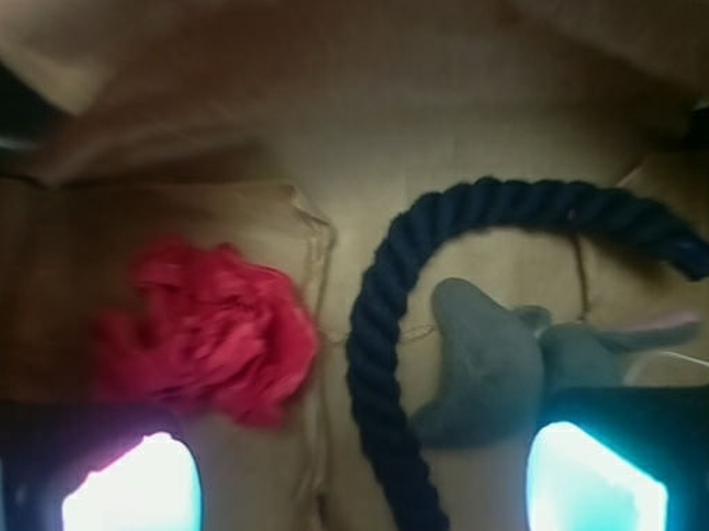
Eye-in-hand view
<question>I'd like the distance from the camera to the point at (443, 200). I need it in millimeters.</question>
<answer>157 millimeters.</answer>
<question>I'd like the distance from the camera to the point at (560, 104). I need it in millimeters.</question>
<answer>163 millimeters.</answer>
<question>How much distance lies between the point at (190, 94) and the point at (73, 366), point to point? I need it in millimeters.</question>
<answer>99 millimeters.</answer>
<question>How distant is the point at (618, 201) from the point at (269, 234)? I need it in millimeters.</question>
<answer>115 millimeters.</answer>
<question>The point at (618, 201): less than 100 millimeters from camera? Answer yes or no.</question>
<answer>No.</answer>
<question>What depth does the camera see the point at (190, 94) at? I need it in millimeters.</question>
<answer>139 millimeters.</answer>
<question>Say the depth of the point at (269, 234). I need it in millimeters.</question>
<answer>157 millimeters.</answer>
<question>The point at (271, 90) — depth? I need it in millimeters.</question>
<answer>147 millimeters.</answer>
